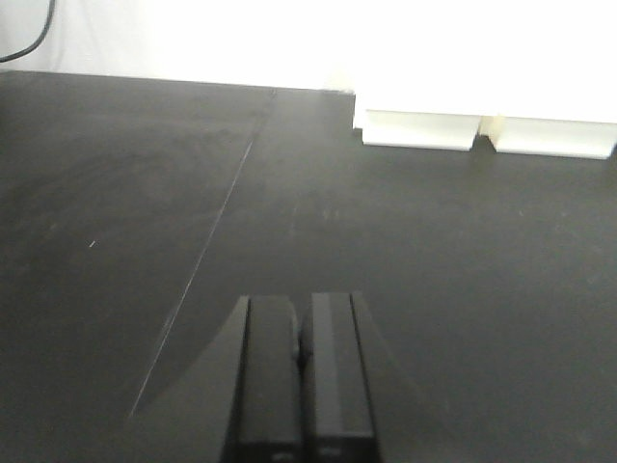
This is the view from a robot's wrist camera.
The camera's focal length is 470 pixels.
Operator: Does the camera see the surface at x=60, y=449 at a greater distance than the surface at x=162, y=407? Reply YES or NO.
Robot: YES
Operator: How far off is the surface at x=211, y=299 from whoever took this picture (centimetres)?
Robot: 34 cm
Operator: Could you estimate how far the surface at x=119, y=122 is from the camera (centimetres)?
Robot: 61 cm
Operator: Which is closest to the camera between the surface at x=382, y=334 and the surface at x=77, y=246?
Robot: The surface at x=382, y=334
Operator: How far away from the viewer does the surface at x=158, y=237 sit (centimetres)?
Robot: 41 cm
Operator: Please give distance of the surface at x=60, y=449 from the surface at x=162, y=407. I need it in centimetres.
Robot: 22 cm
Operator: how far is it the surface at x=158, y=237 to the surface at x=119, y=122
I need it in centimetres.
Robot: 27 cm
